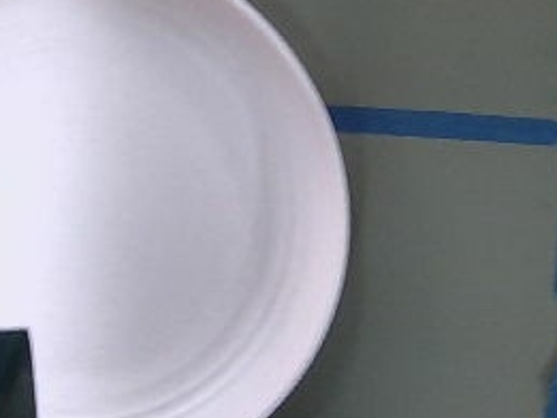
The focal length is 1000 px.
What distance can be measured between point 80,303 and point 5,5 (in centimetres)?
11.1

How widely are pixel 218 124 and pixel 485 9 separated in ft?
0.346

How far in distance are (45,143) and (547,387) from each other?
0.684ft

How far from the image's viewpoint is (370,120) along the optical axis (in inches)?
14.34

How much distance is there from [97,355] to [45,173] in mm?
69

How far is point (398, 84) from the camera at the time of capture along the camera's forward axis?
0.363 meters

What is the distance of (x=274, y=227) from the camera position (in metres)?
0.360

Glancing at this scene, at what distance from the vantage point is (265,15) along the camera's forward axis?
1.166 ft

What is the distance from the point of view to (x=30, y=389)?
5.87 inches

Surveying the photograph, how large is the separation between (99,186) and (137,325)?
0.173 ft

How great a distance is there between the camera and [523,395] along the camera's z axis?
15.30 inches

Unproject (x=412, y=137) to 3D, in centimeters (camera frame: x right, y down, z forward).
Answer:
(4.9, -2.6, 36.6)

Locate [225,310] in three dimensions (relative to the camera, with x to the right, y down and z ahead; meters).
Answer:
(-0.019, 0.037, 0.368)

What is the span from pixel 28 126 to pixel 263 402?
0.418 feet

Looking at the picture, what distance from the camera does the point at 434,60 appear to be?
0.362 meters

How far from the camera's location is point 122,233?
14.31 inches

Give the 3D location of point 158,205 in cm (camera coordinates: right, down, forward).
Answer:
(-4.3, -0.1, 36.2)

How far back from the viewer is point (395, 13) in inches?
14.08
